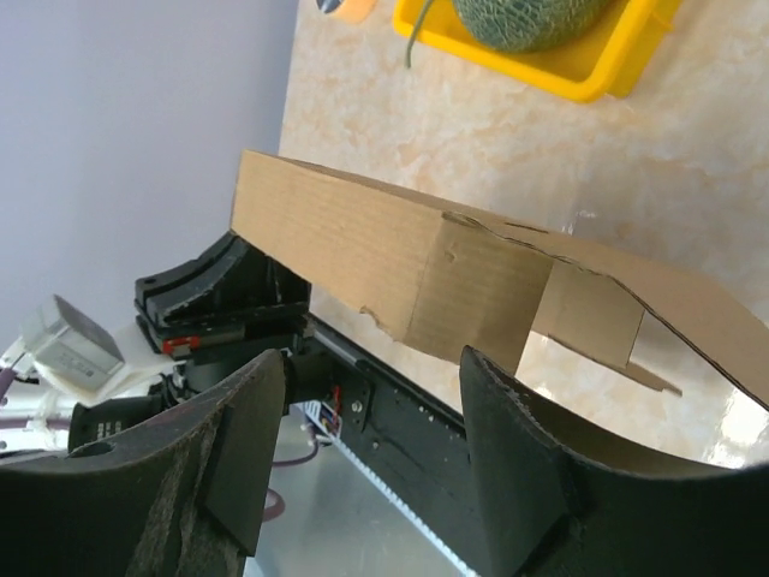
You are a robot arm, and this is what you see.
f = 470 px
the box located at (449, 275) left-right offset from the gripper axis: 1 in to the right
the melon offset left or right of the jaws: 4 in to the right
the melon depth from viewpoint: 13 in
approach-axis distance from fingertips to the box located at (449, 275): 1 in
